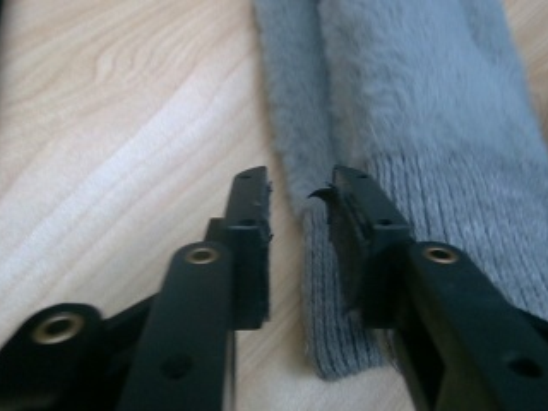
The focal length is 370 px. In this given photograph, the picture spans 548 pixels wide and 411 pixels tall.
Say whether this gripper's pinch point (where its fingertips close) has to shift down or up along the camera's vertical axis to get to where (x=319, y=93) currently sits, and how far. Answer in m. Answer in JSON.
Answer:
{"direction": "up", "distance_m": 0.060}

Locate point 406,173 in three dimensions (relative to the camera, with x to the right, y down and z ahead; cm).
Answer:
(4.3, -1.0, 11.9)

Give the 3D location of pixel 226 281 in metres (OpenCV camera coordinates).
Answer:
(-0.009, 0.014, 0.069)

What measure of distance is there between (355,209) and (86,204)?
108 mm

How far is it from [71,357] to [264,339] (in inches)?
3.80

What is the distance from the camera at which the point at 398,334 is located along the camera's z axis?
0.257ft

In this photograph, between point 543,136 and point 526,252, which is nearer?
point 526,252

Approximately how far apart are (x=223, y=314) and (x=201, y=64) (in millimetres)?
155

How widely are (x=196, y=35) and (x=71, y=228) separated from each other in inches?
4.57

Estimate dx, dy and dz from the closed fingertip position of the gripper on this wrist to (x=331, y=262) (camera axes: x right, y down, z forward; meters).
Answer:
(0.011, 0.015, 0.029)

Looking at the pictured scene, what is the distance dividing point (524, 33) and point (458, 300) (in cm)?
30.4

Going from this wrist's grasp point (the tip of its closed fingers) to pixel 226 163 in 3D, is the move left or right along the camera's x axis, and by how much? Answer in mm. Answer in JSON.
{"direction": "left", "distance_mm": 32}

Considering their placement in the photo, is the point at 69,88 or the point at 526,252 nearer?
the point at 526,252

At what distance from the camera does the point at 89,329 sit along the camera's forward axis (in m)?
0.060

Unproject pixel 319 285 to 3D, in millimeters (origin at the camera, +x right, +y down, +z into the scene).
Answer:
(17, 29, 137)

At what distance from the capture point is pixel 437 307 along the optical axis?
61mm

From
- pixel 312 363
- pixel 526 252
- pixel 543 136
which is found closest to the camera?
pixel 526 252

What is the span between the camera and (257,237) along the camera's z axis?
0.278 feet

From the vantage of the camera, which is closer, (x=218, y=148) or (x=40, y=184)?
(x=40, y=184)

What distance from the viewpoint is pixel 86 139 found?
156mm

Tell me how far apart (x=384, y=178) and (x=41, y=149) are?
0.134m

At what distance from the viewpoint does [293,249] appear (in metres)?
0.160

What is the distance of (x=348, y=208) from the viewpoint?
3.74 inches

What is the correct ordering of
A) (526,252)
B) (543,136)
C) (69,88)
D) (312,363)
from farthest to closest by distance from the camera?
(543,136) → (69,88) → (312,363) → (526,252)

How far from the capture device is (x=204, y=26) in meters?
0.195

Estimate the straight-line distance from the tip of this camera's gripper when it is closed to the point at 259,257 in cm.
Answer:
3.0

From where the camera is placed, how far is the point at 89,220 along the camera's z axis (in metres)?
0.144
